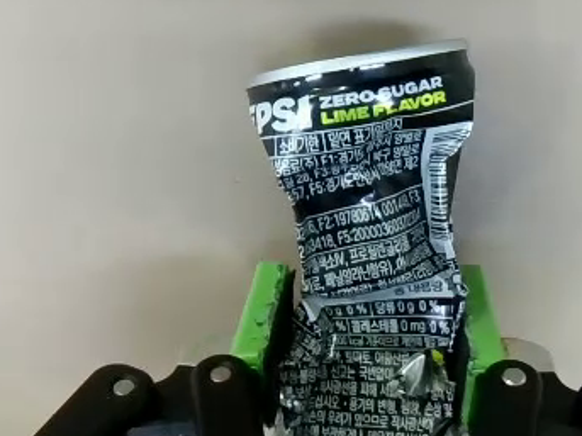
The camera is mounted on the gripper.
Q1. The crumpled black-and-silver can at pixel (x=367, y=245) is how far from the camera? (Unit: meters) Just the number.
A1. 0.128

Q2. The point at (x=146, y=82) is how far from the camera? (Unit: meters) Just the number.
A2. 0.156

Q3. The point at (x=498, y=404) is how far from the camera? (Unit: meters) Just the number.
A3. 0.101

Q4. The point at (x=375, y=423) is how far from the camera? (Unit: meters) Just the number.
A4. 0.125

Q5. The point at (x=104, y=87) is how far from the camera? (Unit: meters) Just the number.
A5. 0.156

